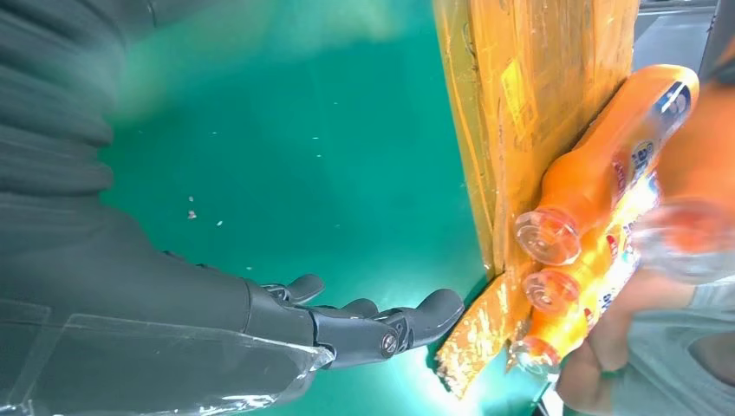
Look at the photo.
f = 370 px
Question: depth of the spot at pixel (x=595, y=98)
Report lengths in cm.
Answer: 42 cm

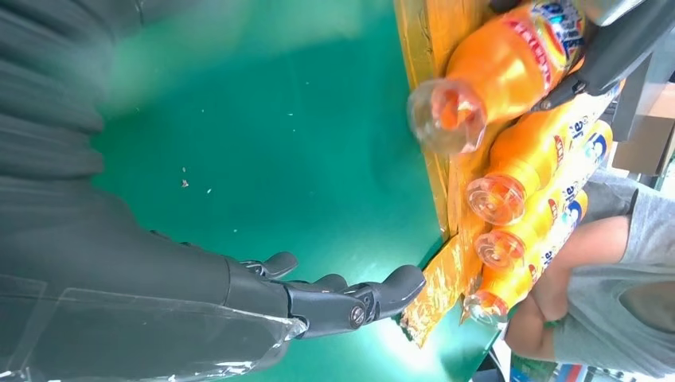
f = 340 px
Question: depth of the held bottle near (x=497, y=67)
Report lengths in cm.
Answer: 27 cm

